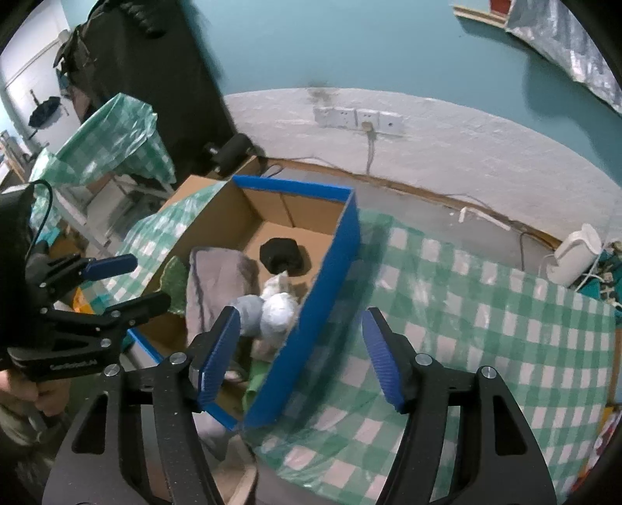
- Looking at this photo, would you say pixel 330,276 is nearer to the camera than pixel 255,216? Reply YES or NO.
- YES
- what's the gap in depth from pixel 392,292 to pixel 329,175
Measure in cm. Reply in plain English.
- The additional distance from the camera to pixel 329,175, beyond pixel 392,292, is 73.8 cm.
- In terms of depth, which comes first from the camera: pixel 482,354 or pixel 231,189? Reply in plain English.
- When pixel 482,354 and pixel 231,189 are compared by distance to the camera, the closer is pixel 482,354.
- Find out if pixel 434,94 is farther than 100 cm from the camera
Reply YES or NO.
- NO
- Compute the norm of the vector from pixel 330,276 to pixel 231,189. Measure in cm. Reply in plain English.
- Pixel 330,276 and pixel 231,189 are 24.5 cm apart.
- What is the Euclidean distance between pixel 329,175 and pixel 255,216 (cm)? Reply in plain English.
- The segment joining pixel 329,175 and pixel 255,216 has a length of 68.0 cm.
